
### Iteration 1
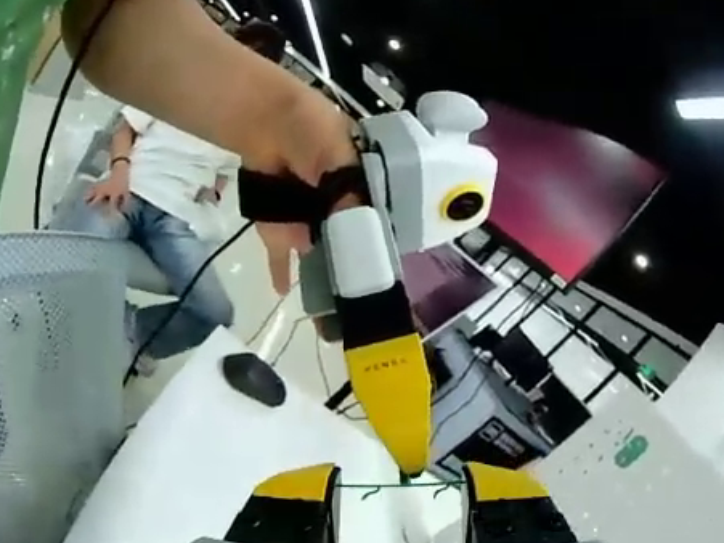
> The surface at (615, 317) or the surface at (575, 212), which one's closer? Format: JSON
{"estimate": "surface at (575, 212)"}
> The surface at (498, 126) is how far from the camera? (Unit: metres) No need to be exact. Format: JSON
{"estimate_m": 0.8}
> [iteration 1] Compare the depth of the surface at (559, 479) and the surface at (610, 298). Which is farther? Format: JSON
{"estimate": "surface at (610, 298)"}
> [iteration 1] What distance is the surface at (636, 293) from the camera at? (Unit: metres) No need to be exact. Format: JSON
{"estimate_m": 3.2}

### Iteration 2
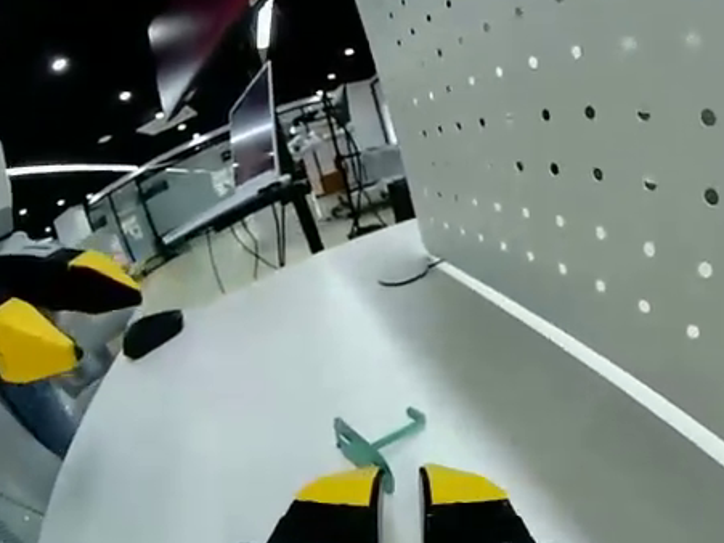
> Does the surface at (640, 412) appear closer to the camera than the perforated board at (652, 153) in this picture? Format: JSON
{"estimate": false}
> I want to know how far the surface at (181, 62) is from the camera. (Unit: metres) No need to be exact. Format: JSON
{"estimate_m": 0.6}

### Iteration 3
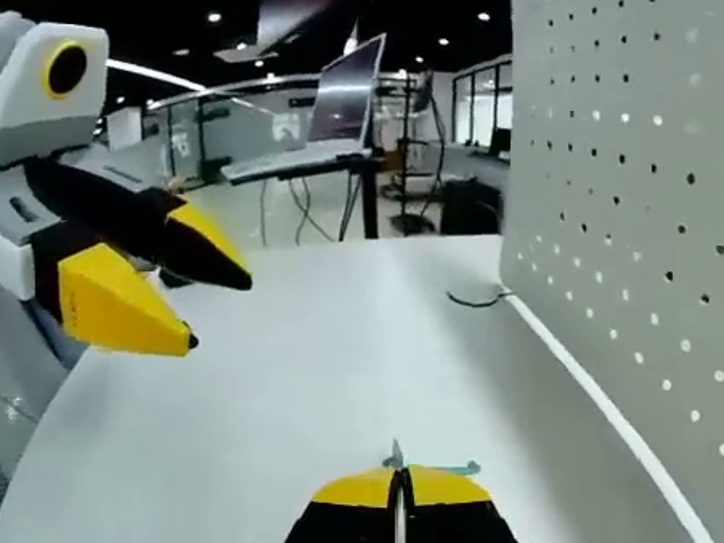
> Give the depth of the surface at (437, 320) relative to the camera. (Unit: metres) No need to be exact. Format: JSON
{"estimate_m": 0.3}
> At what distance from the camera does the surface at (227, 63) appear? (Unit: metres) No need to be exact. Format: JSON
{"estimate_m": 4.4}
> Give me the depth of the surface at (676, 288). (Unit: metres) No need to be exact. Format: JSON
{"estimate_m": 0.1}
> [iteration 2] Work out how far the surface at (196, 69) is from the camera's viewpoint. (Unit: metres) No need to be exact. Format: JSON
{"estimate_m": 0.6}
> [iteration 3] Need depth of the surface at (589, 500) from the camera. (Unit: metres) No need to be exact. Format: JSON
{"estimate_m": 0.1}
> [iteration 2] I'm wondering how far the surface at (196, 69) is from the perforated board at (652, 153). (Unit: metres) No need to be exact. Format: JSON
{"estimate_m": 0.8}
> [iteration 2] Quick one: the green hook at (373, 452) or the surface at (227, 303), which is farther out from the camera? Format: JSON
{"estimate": "surface at (227, 303)"}
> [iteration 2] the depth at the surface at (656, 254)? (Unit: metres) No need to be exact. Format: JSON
{"estimate_m": 0.1}
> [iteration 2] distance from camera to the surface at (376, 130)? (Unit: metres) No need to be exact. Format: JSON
{"estimate_m": 5.3}
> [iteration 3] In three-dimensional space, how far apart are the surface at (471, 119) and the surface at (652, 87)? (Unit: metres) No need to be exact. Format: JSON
{"estimate_m": 5.8}
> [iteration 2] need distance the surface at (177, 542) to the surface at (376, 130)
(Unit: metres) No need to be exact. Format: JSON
{"estimate_m": 5.8}
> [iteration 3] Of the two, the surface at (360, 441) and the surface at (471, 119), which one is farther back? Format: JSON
{"estimate": "surface at (471, 119)"}
